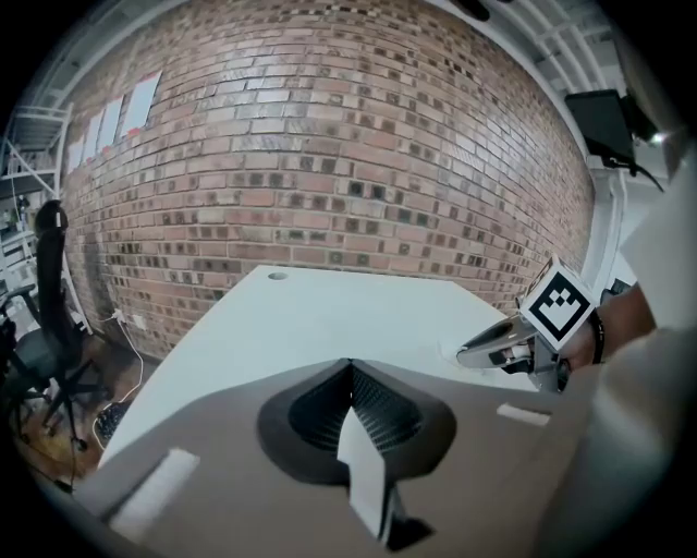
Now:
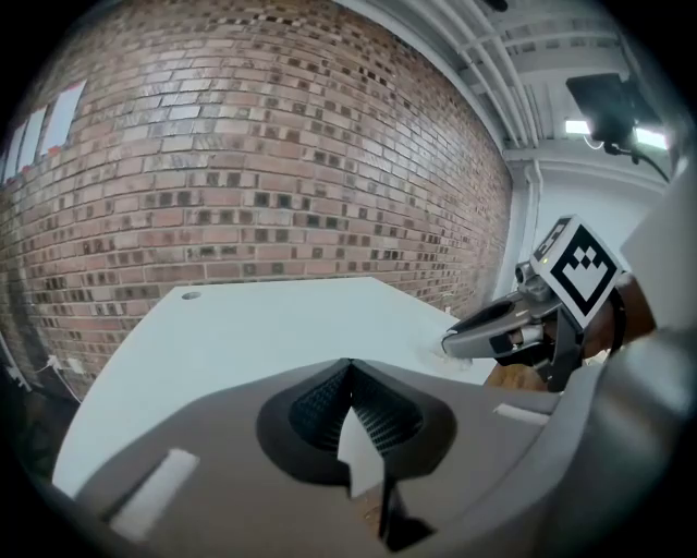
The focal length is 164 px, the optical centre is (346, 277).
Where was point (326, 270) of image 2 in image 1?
[409, 268]
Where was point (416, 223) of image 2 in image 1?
[503, 230]
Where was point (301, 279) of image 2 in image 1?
[382, 274]
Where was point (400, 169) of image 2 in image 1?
[492, 169]
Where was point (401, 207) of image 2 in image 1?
[490, 210]
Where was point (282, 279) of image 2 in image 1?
[365, 271]
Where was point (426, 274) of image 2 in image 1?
[504, 286]
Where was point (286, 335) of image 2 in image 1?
[387, 333]
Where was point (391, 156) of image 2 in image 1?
[483, 154]
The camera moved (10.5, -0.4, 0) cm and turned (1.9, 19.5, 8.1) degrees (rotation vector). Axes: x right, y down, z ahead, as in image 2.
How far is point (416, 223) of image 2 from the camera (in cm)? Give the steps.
In image 1: (503, 230)
Lens distortion: too large to triangulate
Depth ≈ 85.5 cm
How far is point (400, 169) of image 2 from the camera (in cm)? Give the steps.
In image 1: (492, 169)
Lens distortion: too large to triangulate
Depth ≈ 70.3 cm
